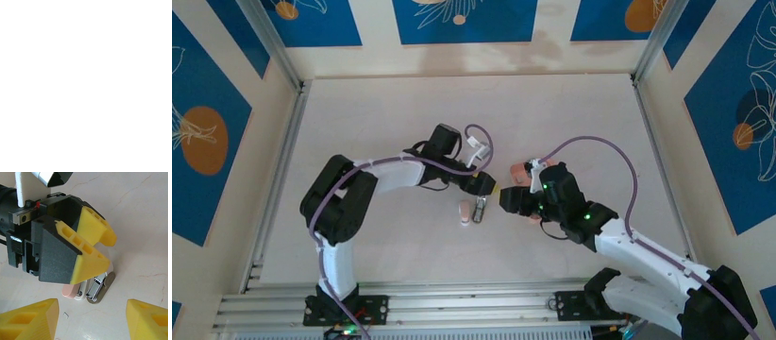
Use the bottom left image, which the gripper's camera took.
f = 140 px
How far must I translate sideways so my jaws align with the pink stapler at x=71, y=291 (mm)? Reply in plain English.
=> Laterally, the pink stapler at x=71, y=291 lies away from the gripper tips by 33 millimetres left.
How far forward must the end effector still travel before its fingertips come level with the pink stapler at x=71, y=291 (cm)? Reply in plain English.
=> Counting only the direction the gripper points, the pink stapler at x=71, y=291 is ahead of the jaw tips by 10.0 centimetres.
